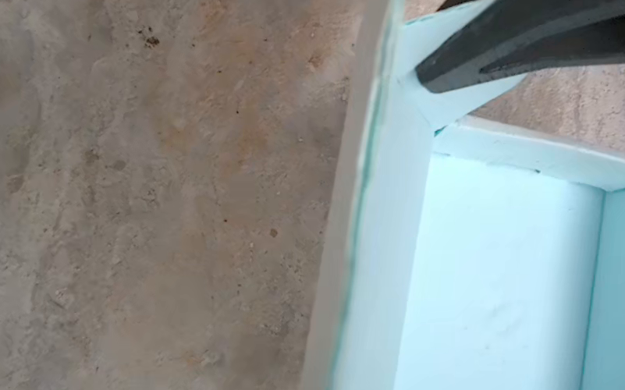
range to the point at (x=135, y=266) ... 26 cm
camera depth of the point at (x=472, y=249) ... 25 cm
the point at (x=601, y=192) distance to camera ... 26 cm
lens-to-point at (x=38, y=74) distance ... 25 cm
